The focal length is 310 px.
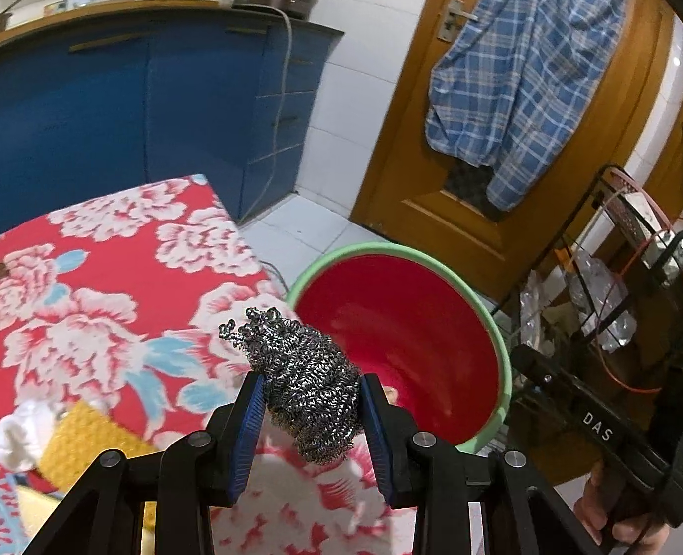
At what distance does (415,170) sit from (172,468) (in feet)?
3.889

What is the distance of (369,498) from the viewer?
0.515 ft

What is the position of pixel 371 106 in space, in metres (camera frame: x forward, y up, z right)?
(1.044, 0.656, 0.126)

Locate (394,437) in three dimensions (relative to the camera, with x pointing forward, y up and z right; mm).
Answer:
(76, -44, 15)

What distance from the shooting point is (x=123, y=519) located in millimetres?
39

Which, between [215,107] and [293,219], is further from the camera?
[293,219]

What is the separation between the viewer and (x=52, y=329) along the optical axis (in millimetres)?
159

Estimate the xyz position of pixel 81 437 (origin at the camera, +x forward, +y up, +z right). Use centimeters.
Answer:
(9.1, -7.4, -12.3)

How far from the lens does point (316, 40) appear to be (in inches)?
33.10

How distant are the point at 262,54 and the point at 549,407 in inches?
46.47

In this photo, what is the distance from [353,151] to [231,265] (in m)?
1.067

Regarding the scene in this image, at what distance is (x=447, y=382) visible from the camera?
38.7 cm

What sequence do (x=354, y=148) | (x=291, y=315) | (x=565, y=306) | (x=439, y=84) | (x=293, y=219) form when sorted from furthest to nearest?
1. (x=293, y=219)
2. (x=354, y=148)
3. (x=439, y=84)
4. (x=565, y=306)
5. (x=291, y=315)

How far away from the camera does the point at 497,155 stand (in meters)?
0.876

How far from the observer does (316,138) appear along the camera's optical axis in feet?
3.963

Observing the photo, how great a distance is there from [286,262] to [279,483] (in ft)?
3.161

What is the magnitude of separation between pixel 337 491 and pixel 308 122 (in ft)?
4.192

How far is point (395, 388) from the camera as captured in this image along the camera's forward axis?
478 millimetres

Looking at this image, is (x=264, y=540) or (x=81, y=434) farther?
(x=264, y=540)

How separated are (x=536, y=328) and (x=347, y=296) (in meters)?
0.597

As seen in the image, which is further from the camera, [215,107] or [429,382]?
[215,107]

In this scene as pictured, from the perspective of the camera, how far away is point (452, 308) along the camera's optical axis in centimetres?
36.8

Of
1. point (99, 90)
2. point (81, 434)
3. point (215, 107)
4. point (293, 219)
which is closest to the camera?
point (81, 434)
